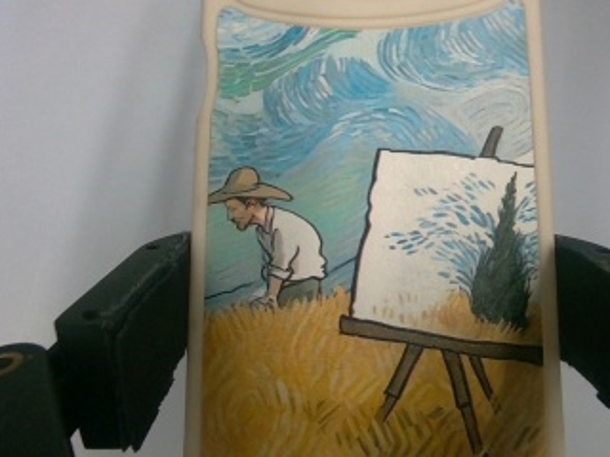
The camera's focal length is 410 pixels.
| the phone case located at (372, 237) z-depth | 7 cm. |
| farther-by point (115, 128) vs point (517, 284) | 15 cm. |
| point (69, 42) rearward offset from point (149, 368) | 17 cm. |
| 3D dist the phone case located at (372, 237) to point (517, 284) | 3 cm. |
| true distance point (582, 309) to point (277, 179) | 6 cm. |
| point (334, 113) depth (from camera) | 8 cm. |
